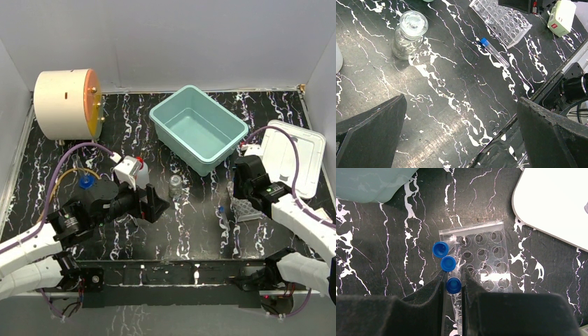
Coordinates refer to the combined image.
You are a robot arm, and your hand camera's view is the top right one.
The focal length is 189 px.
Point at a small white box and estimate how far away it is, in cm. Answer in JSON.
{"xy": [560, 16], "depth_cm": 49.7}
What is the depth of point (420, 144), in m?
0.302
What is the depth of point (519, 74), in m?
0.429
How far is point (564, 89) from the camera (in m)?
0.454
